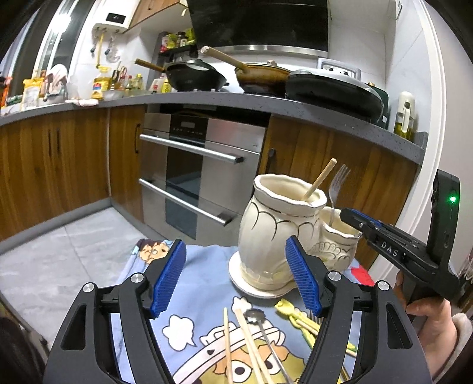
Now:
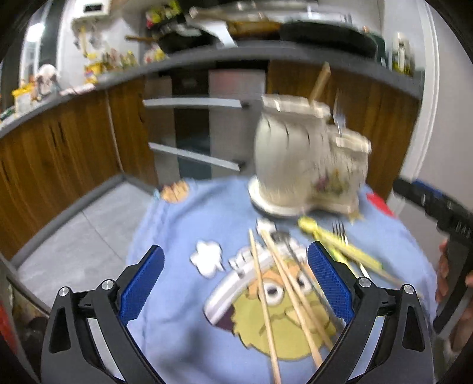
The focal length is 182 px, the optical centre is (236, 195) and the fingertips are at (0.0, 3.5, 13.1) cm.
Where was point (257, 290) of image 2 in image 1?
[225, 368]
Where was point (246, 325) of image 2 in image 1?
out of view
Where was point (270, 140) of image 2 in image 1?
[257, 225]
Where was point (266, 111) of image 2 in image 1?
[257, 194]
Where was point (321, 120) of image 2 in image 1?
[314, 209]
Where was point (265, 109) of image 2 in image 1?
[256, 190]
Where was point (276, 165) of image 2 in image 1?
[259, 252]
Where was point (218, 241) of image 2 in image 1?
[192, 318]
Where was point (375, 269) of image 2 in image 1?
[349, 350]
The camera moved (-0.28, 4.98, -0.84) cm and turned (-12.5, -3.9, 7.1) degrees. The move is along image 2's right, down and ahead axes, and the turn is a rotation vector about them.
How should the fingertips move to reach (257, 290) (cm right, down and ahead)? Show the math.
Match in image 1: (225, 368)
Lens distortion: too large to triangulate
Depth ≈ 16.5 cm
Right of the camera ≈ 2.1 cm
Down from the camera ≈ 9.6 cm
From the fingertips = (right, down, depth) − fingertips = (2.1, 9.6, 16.5) − (0.0, 3.5, 13.1) = (2.1, 6.1, 3.4) cm
Between the fingers? no
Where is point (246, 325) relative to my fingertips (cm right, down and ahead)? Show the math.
Match in image 1: out of view, so can't triangulate
Depth ≈ 13.4 cm
Right of the camera ≈ 0.9 cm
Down from the camera ≈ 11.8 cm
From the fingertips = (right, down, depth) − fingertips = (0.9, 11.8, 13.4) − (0.0, 3.5, 13.1) = (0.9, 8.3, 0.3) cm
Between the fingers? no
